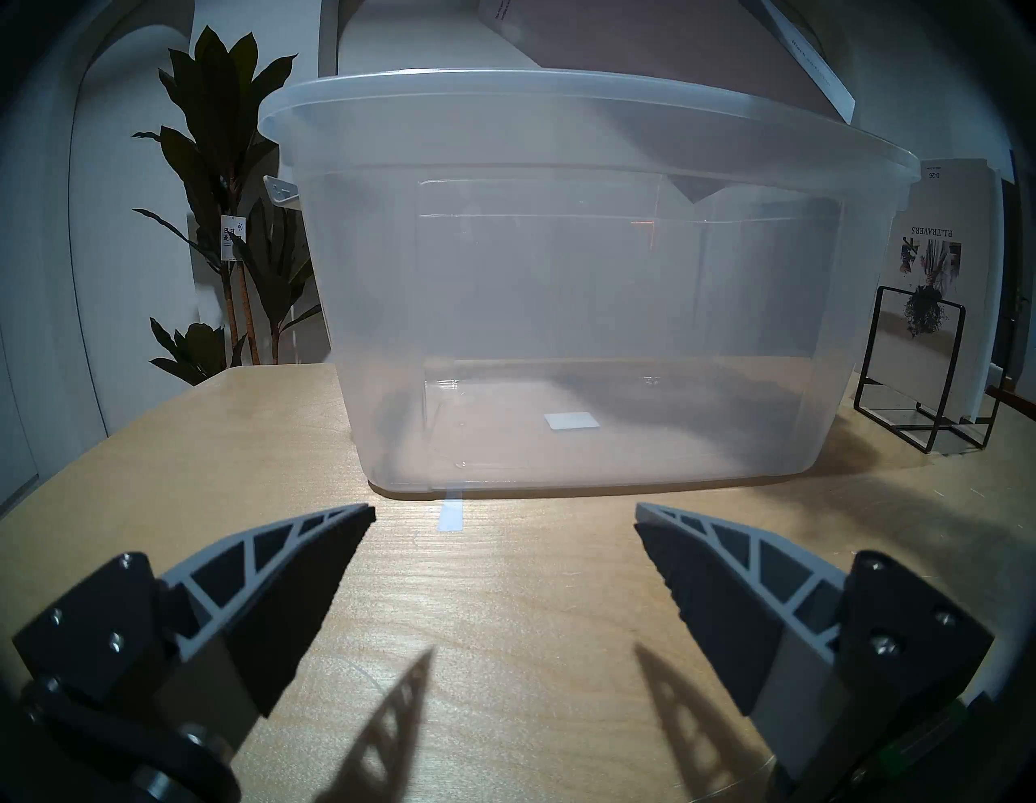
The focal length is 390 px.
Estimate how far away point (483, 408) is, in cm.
22.8
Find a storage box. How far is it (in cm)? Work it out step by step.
Location: (584, 277)
Edge pixels: (586, 72), (598, 485)
Size in pixels = √((598 − 586)² + (485 − 72)²) = 413 px
Real size ≈ 22.6 cm
Distance from the camera = focal length × real size ÷ size in pixels = 390 × 22.6 ÷ 413 = 21.3 cm
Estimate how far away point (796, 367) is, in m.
0.230
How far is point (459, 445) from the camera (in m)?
0.238
